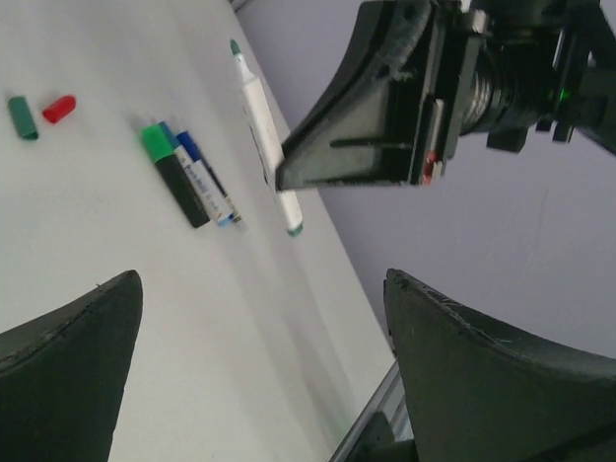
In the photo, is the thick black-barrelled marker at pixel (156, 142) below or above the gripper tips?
above

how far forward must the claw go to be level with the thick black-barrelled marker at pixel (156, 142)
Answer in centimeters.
about 23.3 centimeters

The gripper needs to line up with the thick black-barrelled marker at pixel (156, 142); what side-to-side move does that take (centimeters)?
10.1 centimeters left

